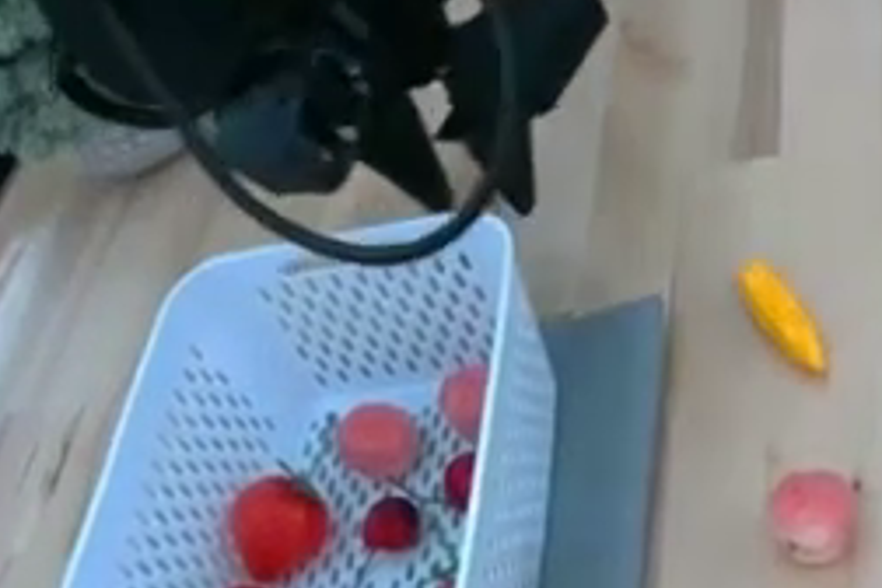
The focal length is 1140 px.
Q1. the strawberry at column 274, row 519, width
A: 0.027m
B: 0.039m
A1. B

Q2. What depth would a depth sensor at the camera report for the strawberry at column 274, row 519?
A: 0.257m
B: 0.443m
A2. B

